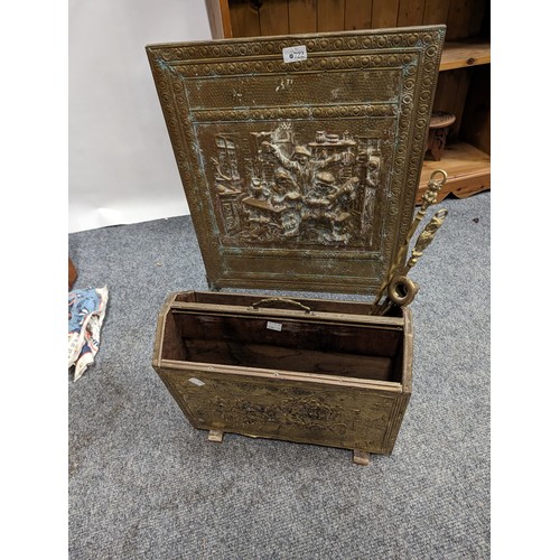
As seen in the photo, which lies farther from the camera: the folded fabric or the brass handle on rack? the folded fabric
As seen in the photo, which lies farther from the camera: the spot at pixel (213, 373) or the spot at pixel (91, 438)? the spot at pixel (91, 438)
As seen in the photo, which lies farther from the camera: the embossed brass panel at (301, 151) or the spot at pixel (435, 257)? the spot at pixel (435, 257)
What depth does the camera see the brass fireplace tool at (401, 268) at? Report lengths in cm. approx. 77.3 cm
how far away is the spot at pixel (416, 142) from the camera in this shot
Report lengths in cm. approx. 74.5 cm
